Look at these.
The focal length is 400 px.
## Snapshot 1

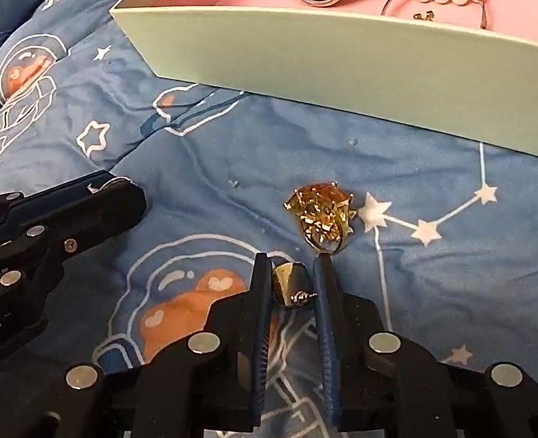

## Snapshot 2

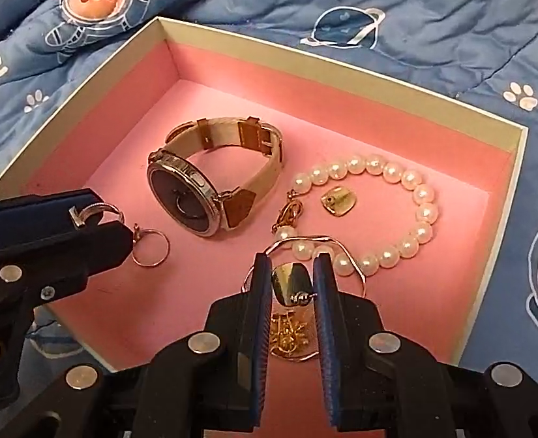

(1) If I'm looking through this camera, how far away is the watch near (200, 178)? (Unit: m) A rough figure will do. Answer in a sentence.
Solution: Seen from the camera, the watch near (200, 178) lies at a depth of 0.16 m.
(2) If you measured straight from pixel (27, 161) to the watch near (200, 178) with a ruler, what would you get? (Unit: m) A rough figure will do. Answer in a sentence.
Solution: Going straight from pixel (27, 161) to the watch near (200, 178) covers 0.09 m.
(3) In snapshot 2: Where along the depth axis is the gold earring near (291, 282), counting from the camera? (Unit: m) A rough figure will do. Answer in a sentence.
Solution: The photo places the gold earring near (291, 282) at a depth of 0.12 m.
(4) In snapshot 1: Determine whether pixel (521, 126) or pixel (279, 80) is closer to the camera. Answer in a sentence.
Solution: Measured from the camera, the closer of pixel (521, 126) and pixel (279, 80) is pixel (521, 126).
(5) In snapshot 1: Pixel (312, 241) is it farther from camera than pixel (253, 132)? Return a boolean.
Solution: False
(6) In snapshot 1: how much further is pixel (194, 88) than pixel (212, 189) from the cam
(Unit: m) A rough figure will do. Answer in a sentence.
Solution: The distance from the camera to pixel (194, 88) exceeds that to pixel (212, 189) by 0.03 m.
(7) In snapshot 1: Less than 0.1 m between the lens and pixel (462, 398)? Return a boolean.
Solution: True
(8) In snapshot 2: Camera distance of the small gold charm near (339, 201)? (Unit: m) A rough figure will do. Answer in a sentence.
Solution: The z-distance from the camera to the small gold charm near (339, 201) is 0.18 m.
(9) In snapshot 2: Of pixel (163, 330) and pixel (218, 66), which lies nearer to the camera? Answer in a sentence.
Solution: Of pixel (163, 330) and pixel (218, 66), nearest the camera position is pixel (163, 330).
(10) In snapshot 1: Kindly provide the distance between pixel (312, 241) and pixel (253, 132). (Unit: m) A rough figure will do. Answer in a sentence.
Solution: Measured in 3D, the distance from pixel (312, 241) to pixel (253, 132) is 0.06 m.
